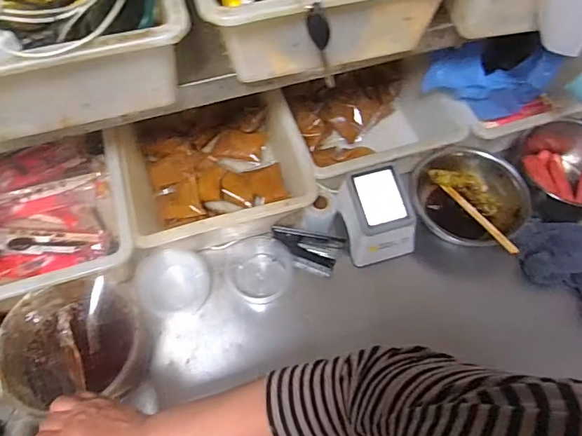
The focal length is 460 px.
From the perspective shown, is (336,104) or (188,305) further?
(336,104)

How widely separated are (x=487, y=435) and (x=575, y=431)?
0.046 metres

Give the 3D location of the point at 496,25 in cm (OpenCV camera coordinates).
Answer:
(24.6, -23.0, 55.1)

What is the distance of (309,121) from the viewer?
83.8 centimetres

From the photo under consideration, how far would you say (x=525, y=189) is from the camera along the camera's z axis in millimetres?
741

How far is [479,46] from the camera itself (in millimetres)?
714

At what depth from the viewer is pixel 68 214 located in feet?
2.534

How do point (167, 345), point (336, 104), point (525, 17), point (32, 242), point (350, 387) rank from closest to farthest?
1. point (350, 387)
2. point (525, 17)
3. point (167, 345)
4. point (32, 242)
5. point (336, 104)

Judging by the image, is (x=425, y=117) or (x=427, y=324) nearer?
(x=427, y=324)

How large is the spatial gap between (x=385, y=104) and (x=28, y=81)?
0.625 metres

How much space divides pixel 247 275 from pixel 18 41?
1.416 feet

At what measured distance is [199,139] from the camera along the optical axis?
0.843 meters

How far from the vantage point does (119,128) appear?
0.730m

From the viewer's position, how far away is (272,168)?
31.74 inches

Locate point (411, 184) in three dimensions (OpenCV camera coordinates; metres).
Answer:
(0.200, -0.056, 0.764)

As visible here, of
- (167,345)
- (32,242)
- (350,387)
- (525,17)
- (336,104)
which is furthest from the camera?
(336,104)

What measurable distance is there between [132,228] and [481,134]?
56.5 centimetres

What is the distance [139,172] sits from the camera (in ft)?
2.475

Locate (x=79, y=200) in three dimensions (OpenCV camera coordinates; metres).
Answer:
(-0.357, -0.030, 0.779)

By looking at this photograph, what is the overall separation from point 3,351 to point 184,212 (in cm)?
30.6

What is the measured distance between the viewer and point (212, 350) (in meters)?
0.676

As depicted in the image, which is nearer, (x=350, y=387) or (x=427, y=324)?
(x=350, y=387)

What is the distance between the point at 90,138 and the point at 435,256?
2.067 feet
